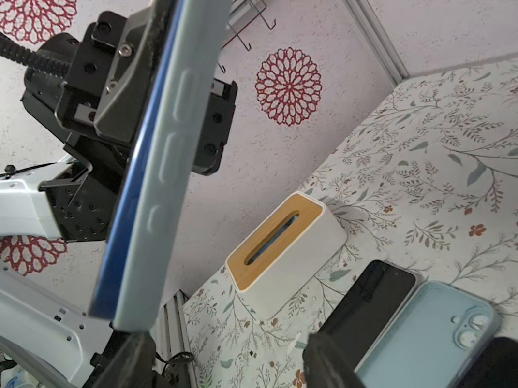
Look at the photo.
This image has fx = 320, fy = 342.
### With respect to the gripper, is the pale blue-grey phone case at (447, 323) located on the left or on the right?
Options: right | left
right

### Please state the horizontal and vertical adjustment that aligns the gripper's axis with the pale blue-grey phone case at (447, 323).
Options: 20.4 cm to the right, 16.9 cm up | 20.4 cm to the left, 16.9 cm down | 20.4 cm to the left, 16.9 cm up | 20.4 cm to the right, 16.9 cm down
20.4 cm to the right, 16.9 cm down

